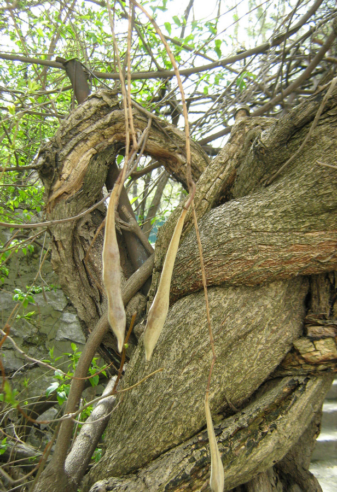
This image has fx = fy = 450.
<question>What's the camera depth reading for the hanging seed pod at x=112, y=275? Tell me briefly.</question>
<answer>14.5 inches or so.</answer>
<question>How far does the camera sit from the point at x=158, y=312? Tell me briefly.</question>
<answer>Close to 15.6 inches.</answer>
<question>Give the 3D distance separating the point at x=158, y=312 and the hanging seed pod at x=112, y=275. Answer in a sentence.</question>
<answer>It comes to 2.3 inches.</answer>
